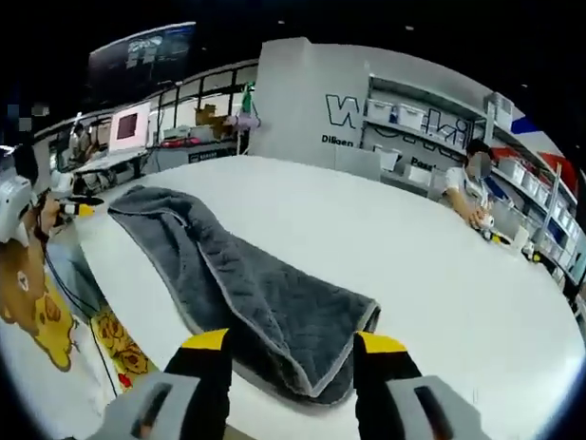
need distance point (362, 123) to point (224, 151)
Answer in meters. Roughly is fine. Reply in plain English. The 3D distance between point (362, 123) and point (224, 151) comes to 2.0 m.
Would you say point (179, 90) or point (204, 160) is farther from the camera? Reply in plain English. Of the two, point (179, 90) and point (204, 160), the farther is point (179, 90).
Determine whether point (362, 123) is located at a distance greater than 3.7 m from the camera. No.
Which has the lower depth value, point (224, 151) or point (169, 106)? Reply in plain English. Between point (169, 106) and point (224, 151), the nearer to the camera turns out to be point (224, 151).
